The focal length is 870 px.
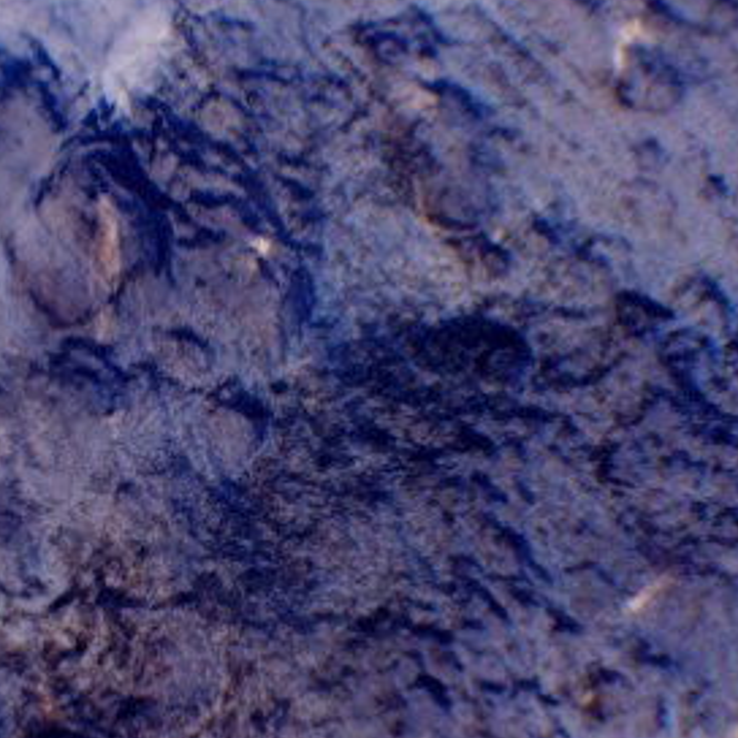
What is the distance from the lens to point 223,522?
11.2 ft

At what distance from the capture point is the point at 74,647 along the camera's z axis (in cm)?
302

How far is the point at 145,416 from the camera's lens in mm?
3437

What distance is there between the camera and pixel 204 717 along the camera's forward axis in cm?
325

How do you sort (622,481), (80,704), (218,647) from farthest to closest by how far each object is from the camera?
1. (622,481)
2. (218,647)
3. (80,704)

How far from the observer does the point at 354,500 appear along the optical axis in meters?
3.47

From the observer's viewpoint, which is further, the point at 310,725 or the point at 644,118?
the point at 644,118

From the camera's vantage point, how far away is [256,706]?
3.33m

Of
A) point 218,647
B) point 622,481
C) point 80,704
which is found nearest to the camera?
point 80,704

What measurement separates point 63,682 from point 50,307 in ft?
5.02

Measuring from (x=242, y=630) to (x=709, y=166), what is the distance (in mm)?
2424

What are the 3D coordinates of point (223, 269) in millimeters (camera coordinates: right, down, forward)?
(-598, -388, 3499)

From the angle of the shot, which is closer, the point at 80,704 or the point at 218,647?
the point at 80,704

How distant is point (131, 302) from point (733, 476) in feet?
7.72

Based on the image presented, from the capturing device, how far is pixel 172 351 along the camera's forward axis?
3.47 m

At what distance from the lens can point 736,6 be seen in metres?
3.67

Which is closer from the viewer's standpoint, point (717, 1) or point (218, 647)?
point (218, 647)

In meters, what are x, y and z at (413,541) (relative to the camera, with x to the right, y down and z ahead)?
(0.16, 0.69, 3.48)

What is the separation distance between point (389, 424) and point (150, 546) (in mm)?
1066

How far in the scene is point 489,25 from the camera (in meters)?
3.67

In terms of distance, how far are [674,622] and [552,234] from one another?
1.50m

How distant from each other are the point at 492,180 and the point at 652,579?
1.61 meters

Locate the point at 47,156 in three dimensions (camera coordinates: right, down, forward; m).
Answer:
(-1.37, -0.90, 3.61)
